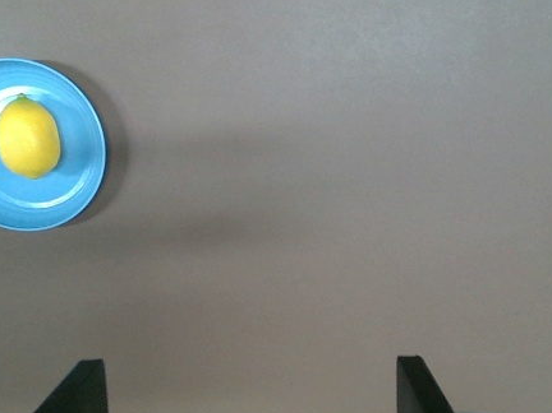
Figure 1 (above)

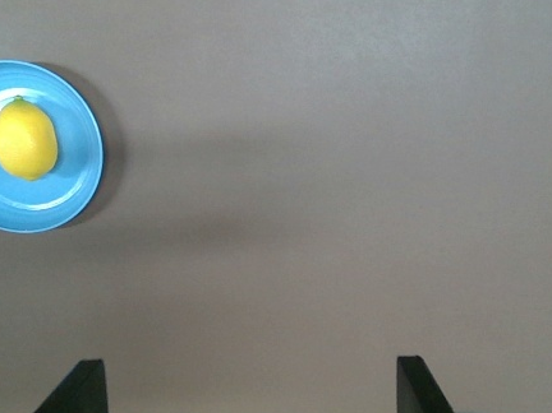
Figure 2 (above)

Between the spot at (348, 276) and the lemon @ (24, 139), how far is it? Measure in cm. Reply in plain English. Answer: I get 40 centimetres.
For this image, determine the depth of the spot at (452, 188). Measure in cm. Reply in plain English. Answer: Close to 58 centimetres.
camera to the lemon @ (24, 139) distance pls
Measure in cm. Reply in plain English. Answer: Looks like 52 centimetres.
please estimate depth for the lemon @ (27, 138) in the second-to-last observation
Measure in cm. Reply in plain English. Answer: That's 52 centimetres.
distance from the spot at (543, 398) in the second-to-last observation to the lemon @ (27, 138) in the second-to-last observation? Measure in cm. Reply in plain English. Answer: Around 70 centimetres, point to point.
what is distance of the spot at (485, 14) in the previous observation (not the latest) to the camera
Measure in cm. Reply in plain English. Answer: It's 53 centimetres away.
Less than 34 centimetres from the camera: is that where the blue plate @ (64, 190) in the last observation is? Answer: Nope
